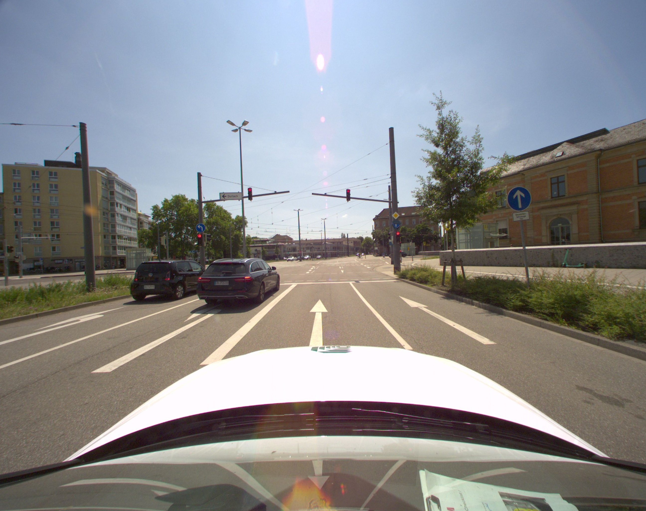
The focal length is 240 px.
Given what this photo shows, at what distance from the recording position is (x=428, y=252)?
76.5 meters

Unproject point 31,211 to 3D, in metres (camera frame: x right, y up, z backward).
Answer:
(-63.32, 8.89, -51.68)

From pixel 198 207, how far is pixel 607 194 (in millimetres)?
85589

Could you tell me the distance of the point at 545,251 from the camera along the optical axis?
1555 cm

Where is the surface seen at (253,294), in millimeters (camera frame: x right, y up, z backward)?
(-2263, -1206, -7397)

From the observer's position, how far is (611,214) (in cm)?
2492

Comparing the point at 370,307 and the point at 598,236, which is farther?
the point at 598,236

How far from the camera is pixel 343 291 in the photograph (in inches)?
418

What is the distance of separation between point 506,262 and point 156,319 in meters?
21.1

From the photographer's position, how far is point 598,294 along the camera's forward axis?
477 centimetres

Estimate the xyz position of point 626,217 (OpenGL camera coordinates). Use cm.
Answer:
(2983, 358, -2408)

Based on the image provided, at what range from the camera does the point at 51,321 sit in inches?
239

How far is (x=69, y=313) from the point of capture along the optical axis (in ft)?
23.2

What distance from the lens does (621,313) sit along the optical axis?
389 cm

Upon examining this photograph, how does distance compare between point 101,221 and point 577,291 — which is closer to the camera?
point 577,291

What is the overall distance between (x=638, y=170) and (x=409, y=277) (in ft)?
112

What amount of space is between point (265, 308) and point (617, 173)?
37.1 m

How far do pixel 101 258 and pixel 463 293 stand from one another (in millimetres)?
74719

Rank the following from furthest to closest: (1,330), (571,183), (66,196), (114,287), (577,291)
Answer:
(66,196), (571,183), (114,287), (1,330), (577,291)

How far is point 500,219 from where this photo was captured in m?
33.9

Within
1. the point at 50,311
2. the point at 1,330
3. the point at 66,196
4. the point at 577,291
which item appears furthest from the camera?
the point at 66,196

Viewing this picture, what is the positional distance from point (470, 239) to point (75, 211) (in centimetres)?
7780

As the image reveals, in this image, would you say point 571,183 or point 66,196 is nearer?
point 571,183
